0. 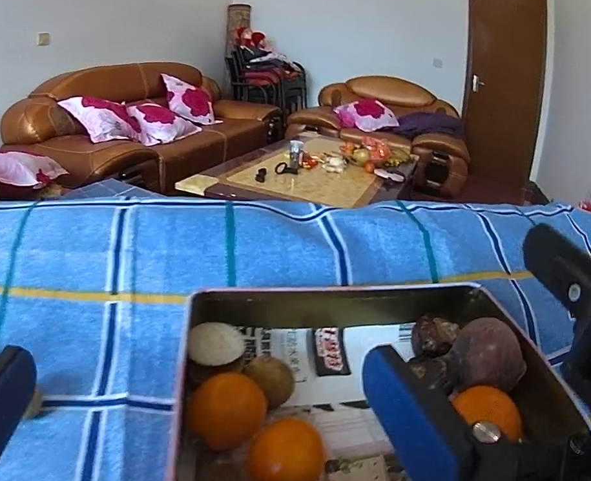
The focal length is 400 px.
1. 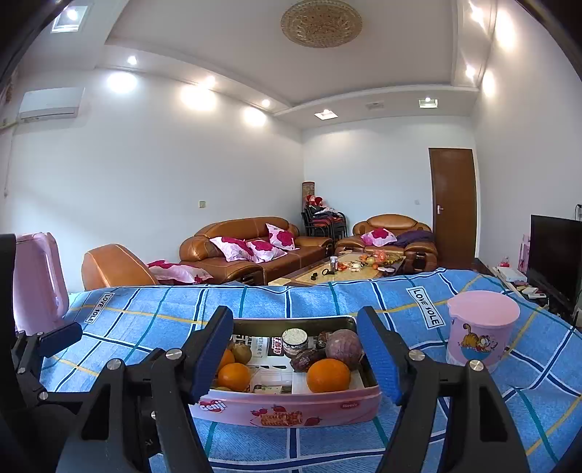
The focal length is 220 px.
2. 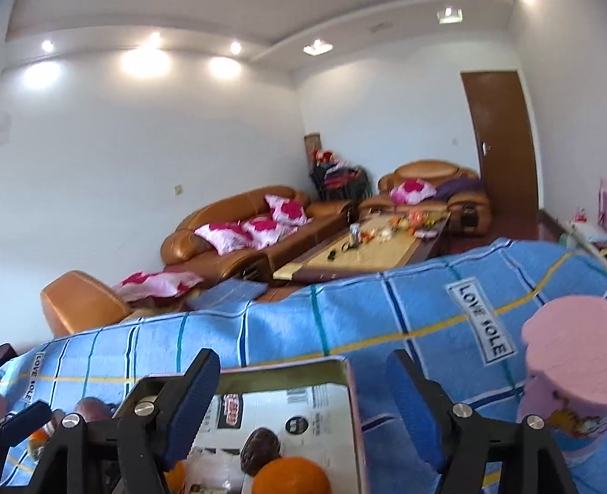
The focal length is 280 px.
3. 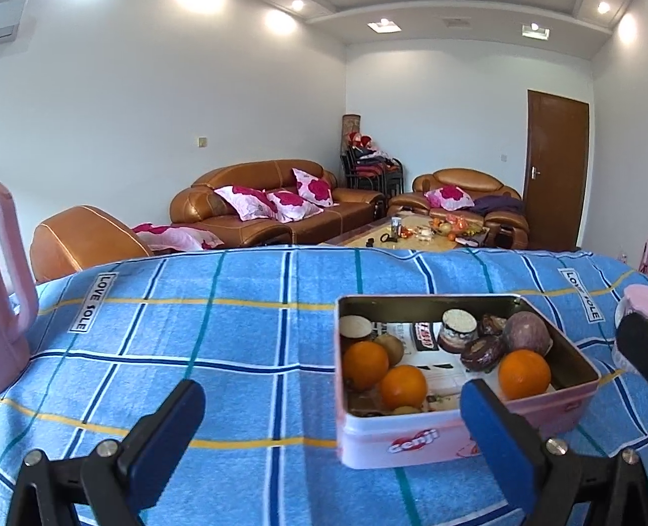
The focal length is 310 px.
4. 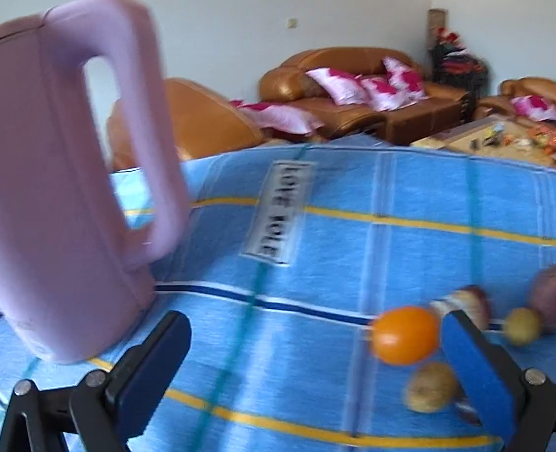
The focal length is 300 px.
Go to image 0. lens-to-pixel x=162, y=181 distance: 2.0 meters
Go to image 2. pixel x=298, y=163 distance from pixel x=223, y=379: 4.2 meters
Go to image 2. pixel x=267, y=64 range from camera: 3.7 meters
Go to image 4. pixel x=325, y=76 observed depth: 2.0 meters
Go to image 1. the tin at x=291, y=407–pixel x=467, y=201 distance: 4.4 meters
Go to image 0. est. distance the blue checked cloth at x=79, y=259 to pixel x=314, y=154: 1.8 meters
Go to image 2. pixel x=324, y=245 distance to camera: 1.8 meters
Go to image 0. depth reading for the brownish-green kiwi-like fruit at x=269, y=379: 0.2 meters
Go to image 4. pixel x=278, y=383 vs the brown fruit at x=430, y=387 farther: pixel x=278, y=383
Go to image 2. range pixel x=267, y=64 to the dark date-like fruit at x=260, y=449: 4.6 meters
